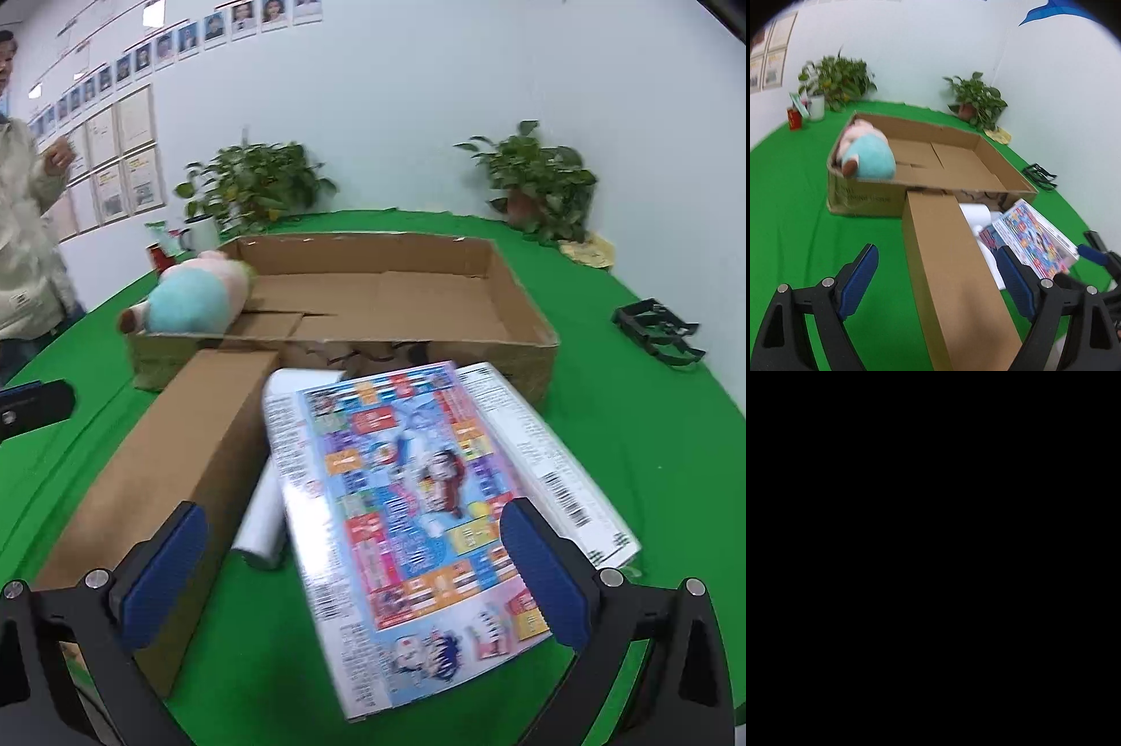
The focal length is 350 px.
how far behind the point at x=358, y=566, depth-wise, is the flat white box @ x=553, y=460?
0.042 m more distance.
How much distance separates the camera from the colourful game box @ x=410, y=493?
Close to 0.198 m.
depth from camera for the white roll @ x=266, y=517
The white roll @ x=266, y=517 sits about 0.206 m away.
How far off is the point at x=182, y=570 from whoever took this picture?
About 0.075 m.
